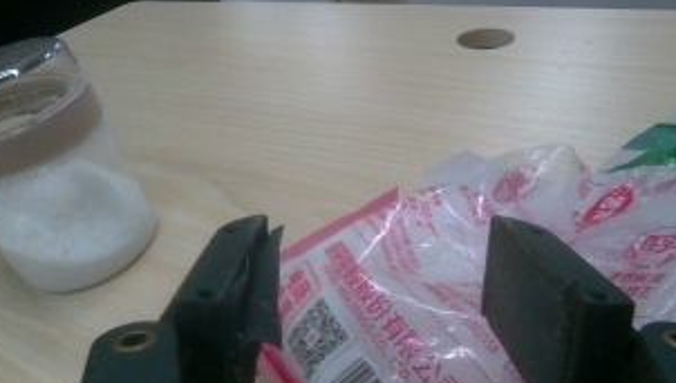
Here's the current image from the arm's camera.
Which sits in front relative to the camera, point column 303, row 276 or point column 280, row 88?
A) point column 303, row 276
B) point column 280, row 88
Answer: A
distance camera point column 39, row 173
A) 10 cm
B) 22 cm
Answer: B
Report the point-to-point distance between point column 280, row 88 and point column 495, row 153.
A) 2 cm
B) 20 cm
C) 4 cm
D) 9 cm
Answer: B
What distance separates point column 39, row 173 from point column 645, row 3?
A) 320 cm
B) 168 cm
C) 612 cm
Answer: B
